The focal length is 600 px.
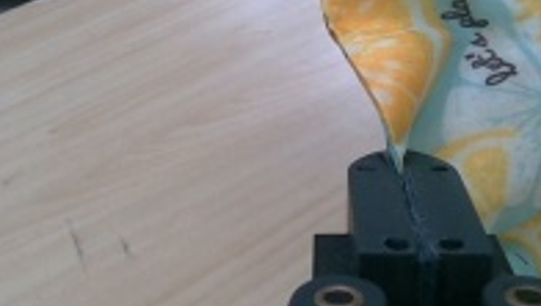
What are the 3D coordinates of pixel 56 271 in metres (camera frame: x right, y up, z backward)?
(-0.103, -0.058, -0.302)

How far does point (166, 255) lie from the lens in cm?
29.4

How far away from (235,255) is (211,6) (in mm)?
235

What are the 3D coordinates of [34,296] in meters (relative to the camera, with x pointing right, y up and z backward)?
(-0.110, -0.068, -0.294)

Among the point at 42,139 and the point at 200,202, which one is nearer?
the point at 200,202

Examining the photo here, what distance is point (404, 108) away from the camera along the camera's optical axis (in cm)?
11.5

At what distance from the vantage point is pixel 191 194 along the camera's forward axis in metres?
0.320

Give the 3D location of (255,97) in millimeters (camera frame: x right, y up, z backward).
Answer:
(-8, 33, -368)

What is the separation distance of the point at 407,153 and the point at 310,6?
334mm

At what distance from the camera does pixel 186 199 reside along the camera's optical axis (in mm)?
319

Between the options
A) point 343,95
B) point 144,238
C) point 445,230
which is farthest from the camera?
point 343,95

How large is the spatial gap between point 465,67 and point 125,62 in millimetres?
335

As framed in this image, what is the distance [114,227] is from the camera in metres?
0.315

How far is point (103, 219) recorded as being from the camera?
321mm

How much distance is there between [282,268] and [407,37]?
0.560 feet

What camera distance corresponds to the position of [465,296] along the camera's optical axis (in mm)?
78

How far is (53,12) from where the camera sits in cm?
49.8

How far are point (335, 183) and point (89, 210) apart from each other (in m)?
0.131

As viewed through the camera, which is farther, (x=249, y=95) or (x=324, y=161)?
(x=249, y=95)

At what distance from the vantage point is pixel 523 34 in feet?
0.402

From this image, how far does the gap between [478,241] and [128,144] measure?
11.91 inches

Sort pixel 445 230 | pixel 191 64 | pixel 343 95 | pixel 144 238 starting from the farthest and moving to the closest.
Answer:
pixel 191 64 → pixel 343 95 → pixel 144 238 → pixel 445 230

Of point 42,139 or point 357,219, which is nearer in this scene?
point 357,219
